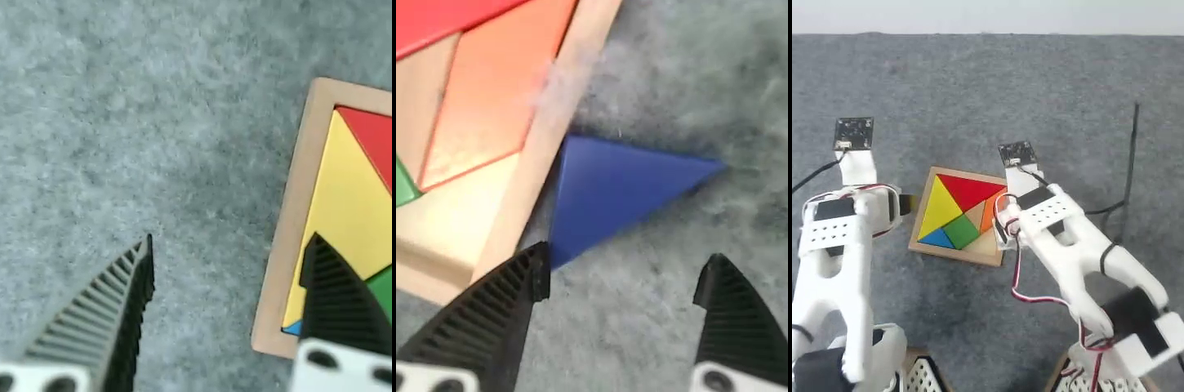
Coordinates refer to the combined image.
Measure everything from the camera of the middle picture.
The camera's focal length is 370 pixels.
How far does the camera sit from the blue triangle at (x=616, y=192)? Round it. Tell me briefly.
From the lens, the blue triangle at (x=616, y=192) is about 11 centimetres away.

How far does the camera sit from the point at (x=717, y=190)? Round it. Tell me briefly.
From the lens, the point at (x=717, y=190) is about 12 centimetres away.

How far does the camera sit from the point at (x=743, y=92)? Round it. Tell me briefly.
From the lens, the point at (x=743, y=92) is about 11 centimetres away.

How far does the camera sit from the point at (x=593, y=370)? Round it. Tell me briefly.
From the lens, the point at (x=593, y=370) is about 15 centimetres away.

